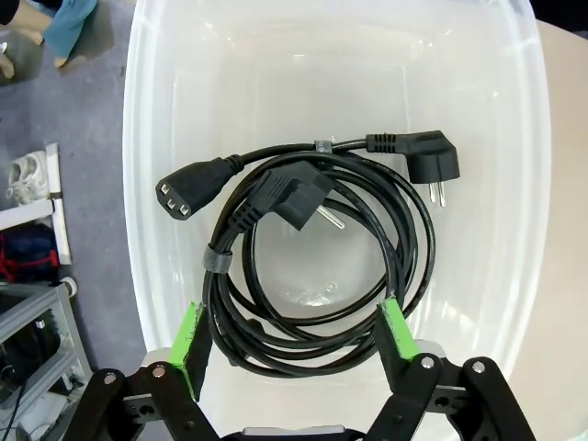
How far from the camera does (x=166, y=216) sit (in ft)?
0.528

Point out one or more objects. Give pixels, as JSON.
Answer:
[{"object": "grey tie", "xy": [218, 260]}]

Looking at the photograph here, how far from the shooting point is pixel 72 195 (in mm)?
1122

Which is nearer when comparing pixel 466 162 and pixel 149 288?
pixel 149 288

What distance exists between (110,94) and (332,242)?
3.854 ft

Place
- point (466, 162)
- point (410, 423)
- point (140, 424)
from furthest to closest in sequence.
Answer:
point (466, 162), point (140, 424), point (410, 423)

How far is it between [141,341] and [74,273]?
1.331 feet

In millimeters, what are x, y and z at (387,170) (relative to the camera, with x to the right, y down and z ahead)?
(64, -38, 217)

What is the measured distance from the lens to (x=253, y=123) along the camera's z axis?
9.33 inches

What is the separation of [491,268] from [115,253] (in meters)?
1.274

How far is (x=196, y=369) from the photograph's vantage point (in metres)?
0.113

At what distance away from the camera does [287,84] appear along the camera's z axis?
23.2 cm

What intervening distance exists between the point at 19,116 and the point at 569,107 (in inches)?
68.58

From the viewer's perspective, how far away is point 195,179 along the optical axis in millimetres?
164

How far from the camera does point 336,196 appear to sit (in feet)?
0.770

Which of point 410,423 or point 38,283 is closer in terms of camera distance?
point 410,423

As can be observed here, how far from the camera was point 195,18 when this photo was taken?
0.572 ft

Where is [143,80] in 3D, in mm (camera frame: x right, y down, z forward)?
(-72, -70, 139)
